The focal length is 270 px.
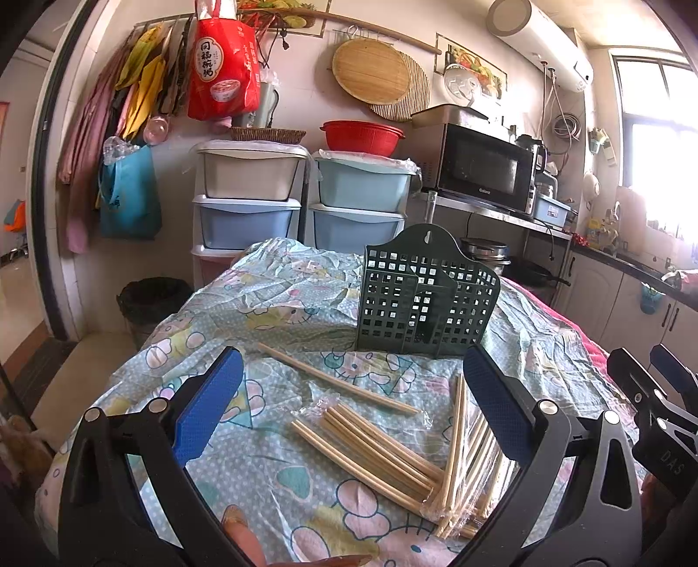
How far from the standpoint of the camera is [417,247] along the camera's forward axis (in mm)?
361

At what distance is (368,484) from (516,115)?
196.3 centimetres

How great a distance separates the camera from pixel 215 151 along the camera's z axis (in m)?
0.65

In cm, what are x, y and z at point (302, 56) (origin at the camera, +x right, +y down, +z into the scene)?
(-19.7, -95.1, 85.6)

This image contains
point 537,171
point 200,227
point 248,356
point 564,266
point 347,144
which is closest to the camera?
point 248,356

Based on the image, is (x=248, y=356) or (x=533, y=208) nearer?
(x=248, y=356)

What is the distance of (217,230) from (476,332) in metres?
0.74

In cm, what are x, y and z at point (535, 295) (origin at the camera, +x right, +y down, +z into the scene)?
(108.4, 9.9, 128.5)

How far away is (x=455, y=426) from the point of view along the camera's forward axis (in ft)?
0.69

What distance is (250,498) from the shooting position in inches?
5.06

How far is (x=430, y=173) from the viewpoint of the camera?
90.7 centimetres

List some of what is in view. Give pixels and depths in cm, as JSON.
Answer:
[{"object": "black bin", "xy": [151, 301], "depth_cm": 84.4}, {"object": "dark green perforated utensil holder", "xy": [425, 297], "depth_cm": 30.8}]

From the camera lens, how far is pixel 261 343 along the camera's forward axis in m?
0.31

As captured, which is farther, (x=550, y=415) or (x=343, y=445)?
(x=343, y=445)

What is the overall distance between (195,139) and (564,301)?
214.7 centimetres

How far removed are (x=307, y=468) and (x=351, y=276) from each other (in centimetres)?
44.8

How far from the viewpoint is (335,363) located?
11.49 inches

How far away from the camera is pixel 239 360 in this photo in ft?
0.34
